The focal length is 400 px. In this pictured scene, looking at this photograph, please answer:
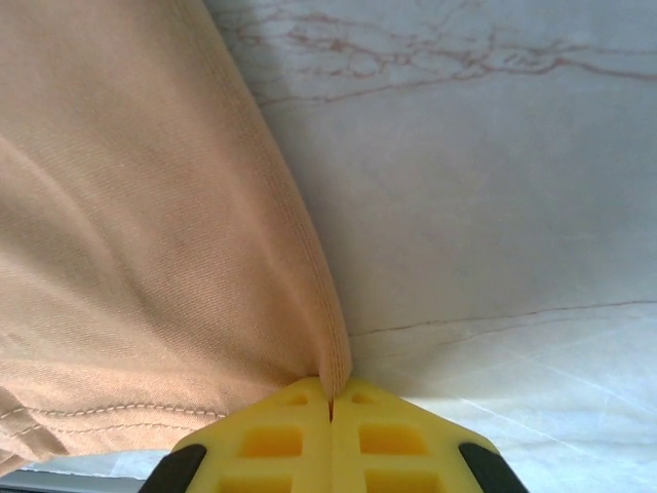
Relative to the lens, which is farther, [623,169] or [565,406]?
[565,406]

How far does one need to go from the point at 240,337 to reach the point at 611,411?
0.246 ft

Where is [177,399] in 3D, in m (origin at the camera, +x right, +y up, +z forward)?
(-0.038, -0.039, 0.105)

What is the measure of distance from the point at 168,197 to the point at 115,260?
21 millimetres

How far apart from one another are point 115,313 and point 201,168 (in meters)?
0.04

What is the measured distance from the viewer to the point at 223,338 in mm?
80

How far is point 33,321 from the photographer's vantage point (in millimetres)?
97

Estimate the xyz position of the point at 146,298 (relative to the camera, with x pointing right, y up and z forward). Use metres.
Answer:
(-0.035, -0.010, 0.079)

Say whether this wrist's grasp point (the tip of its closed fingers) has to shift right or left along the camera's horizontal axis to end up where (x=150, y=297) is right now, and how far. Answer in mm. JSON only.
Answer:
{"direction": "left", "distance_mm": 35}

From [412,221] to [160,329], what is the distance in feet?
0.18

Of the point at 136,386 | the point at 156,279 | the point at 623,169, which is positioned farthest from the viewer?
the point at 136,386

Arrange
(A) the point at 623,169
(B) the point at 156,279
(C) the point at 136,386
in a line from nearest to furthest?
(A) the point at 623,169 → (B) the point at 156,279 → (C) the point at 136,386

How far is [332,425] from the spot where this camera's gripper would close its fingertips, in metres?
0.03

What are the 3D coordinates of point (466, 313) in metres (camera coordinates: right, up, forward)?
(0.025, -0.011, 0.070)

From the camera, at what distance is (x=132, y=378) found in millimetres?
103

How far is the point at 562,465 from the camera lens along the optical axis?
9.9 cm

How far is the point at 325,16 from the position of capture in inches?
1.72

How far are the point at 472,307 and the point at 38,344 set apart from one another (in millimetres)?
106

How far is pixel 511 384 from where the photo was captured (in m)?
0.08

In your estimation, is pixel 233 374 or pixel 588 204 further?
pixel 233 374

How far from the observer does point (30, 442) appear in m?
0.14

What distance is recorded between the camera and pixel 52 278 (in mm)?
83

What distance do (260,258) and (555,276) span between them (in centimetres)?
4.6

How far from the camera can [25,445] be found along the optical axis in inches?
5.63

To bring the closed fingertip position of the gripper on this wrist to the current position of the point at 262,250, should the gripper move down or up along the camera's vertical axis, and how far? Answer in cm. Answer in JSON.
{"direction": "up", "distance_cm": 3.5}

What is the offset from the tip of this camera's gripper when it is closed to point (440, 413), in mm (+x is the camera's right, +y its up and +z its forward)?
(26, -4, 2)

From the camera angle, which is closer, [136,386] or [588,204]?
[588,204]
